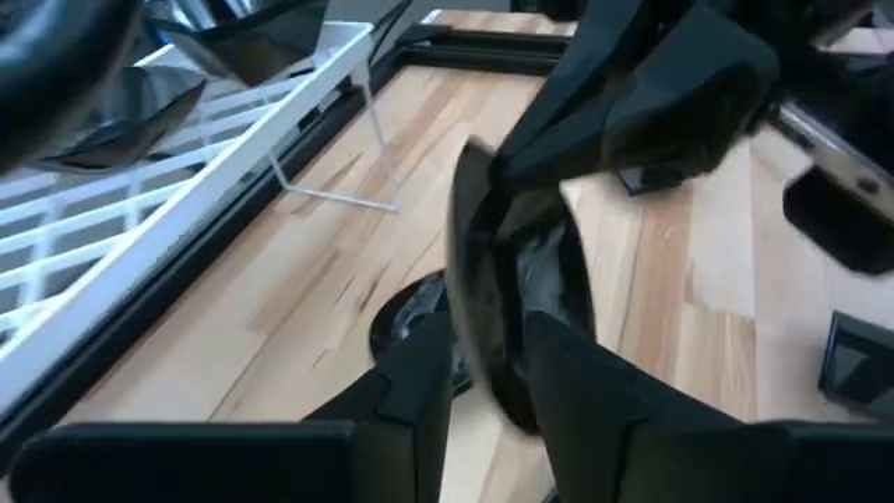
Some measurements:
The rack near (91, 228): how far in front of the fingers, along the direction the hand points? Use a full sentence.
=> Depth-wise, along the approach, the rack lies in front of the fingers by 9.3 cm.
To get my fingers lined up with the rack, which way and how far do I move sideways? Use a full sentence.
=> In the left-right direction, the rack is displaced from the claw by 16.9 cm left.
